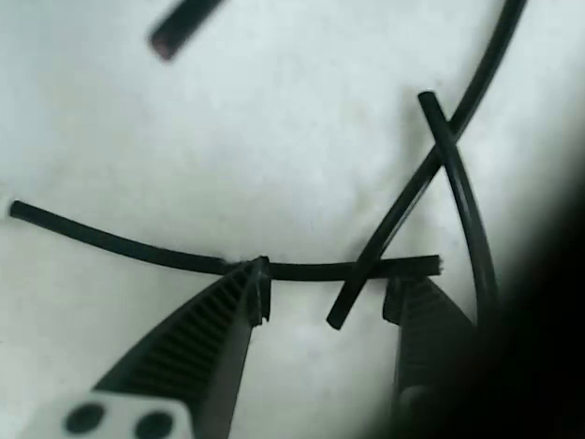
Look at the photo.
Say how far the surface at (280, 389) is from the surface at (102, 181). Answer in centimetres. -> 9.5 cm
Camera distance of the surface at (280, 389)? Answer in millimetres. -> 153 mm
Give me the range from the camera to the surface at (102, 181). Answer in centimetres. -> 13.9 cm
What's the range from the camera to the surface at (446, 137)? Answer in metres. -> 0.110 m
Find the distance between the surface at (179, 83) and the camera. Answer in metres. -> 0.123 m
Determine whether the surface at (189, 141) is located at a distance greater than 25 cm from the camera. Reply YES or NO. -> NO
